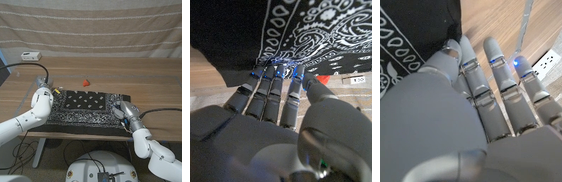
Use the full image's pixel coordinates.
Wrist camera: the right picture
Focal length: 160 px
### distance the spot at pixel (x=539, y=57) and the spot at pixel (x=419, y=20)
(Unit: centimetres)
50 cm

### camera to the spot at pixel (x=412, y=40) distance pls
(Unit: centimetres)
12 cm

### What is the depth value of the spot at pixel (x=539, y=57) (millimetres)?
537 mm

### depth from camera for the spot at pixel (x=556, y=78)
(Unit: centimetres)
59 cm

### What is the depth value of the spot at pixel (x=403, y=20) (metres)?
0.11 m

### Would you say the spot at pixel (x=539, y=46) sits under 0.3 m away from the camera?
No

